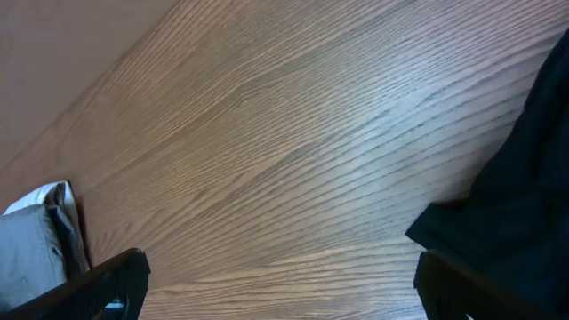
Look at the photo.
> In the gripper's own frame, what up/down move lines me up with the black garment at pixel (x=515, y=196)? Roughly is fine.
down 5 centimetres
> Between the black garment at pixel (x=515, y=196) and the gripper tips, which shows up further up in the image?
the black garment at pixel (x=515, y=196)
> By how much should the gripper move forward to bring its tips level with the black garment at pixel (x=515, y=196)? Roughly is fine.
12 centimetres
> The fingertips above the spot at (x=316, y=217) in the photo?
no
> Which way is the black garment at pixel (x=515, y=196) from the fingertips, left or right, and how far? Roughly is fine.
right 18 centimetres
